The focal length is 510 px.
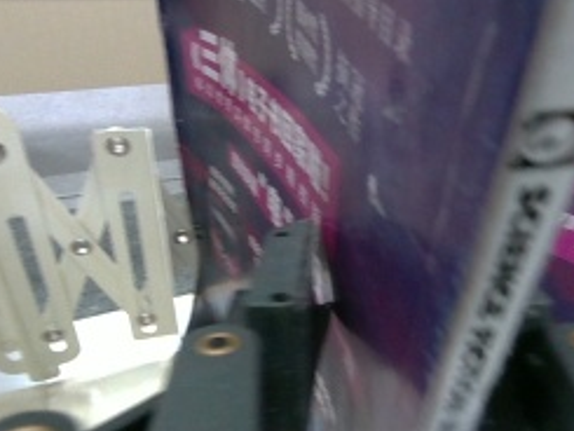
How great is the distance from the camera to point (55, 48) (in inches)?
51.11

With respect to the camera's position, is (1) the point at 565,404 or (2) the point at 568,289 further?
(2) the point at 568,289

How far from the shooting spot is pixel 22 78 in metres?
1.315

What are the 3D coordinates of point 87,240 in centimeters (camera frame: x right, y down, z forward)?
(-9.5, 1.2, 25.4)

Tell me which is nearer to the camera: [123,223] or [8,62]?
[123,223]

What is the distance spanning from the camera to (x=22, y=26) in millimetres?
1246

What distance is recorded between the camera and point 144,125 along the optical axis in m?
1.883

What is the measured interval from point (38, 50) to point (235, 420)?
1.429 meters

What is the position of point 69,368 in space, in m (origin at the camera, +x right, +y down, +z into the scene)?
(-0.126, 0.090, 0.306)

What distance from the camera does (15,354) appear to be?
27.8 centimetres

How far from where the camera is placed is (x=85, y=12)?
1272 millimetres

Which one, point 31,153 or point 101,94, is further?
point 101,94

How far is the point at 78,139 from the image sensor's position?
184.5cm

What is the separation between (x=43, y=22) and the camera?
4.113ft

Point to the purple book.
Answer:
[387, 144]

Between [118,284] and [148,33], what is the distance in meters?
1.221

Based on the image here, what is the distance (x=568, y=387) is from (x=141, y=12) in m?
1.419

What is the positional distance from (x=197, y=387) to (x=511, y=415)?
4.9cm
